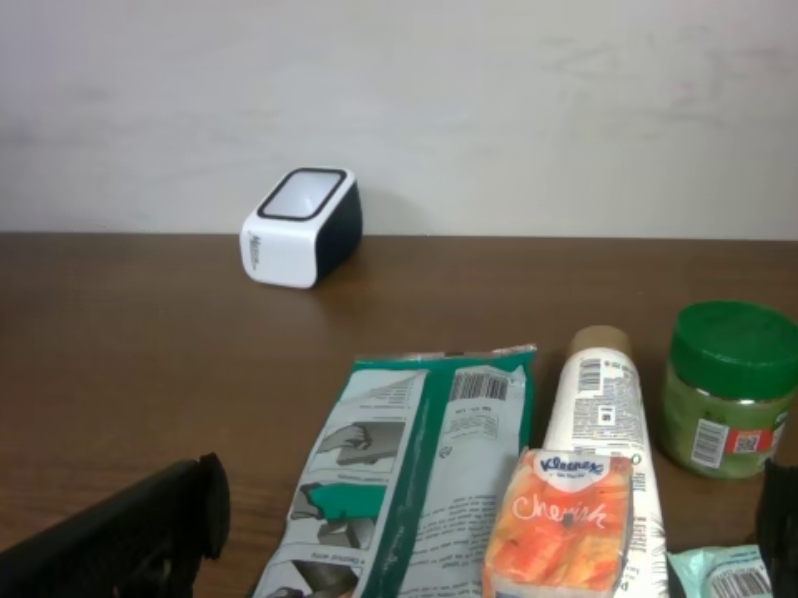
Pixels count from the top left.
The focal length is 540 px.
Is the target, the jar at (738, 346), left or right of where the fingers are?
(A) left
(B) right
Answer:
(B) right
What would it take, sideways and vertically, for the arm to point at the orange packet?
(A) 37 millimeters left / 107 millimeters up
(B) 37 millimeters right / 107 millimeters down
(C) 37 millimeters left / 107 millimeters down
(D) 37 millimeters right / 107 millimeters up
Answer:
(B) 37 millimeters right / 107 millimeters down
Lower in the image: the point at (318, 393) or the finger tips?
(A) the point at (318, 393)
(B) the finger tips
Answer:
(B) the finger tips
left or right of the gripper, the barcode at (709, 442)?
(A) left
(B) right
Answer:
(B) right
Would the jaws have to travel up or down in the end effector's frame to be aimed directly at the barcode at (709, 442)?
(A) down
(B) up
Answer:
(A) down
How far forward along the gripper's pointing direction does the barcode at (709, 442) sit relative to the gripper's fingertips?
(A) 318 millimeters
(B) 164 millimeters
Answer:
(B) 164 millimeters
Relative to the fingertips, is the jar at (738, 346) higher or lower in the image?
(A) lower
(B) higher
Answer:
(B) higher
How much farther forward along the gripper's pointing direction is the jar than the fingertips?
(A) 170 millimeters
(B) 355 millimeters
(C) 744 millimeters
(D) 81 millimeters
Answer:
(A) 170 millimeters
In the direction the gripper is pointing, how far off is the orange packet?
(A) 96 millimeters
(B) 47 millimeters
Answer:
(A) 96 millimeters
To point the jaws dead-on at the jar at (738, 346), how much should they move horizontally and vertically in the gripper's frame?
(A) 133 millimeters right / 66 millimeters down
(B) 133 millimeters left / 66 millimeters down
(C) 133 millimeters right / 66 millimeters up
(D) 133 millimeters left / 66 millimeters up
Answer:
(A) 133 millimeters right / 66 millimeters down
